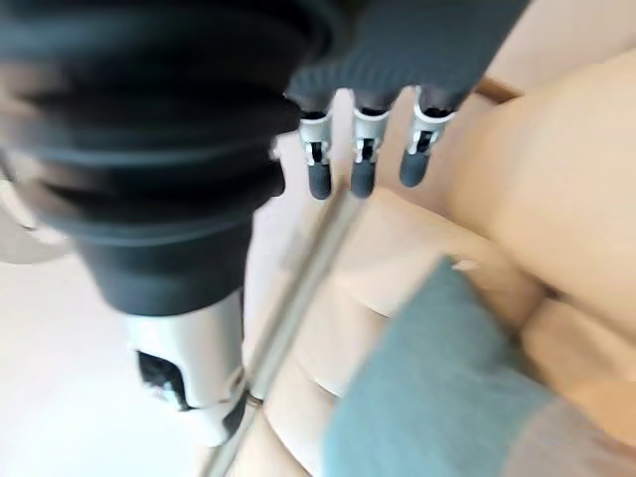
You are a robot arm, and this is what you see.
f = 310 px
i need the depth for pixel (629, 344)
A) 28.1 centimeters B) 57.9 centimeters
A
Next, the distance between pixel (109, 280) and pixel (629, 344).
A) 40.7 centimeters B) 84.8 centimeters C) 367.9 centimeters D) 176.6 centimeters
A
What's the as-the-crow-flies distance from pixel (220, 300) to pixel (152, 364)?
A) 2.8 centimeters B) 3.9 centimeters
A
What depth does the camera see pixel (203, 27) at?
A) 2.3 centimeters B) 4.1 centimeters
B
Give an estimate of the distance between pixel (203, 27) and pixel (168, 242).
A) 2.2 centimeters B) 4.0 centimeters C) 1.2 centimeters
B
Of pixel (168, 242) and pixel (152, 364), which has the smaller depth?
A) pixel (168, 242) B) pixel (152, 364)
A
What's the depth of pixel (290, 87) in this frame?
A) 7.4 centimeters B) 3.5 centimeters C) 1.7 centimeters D) 15.6 centimeters
A
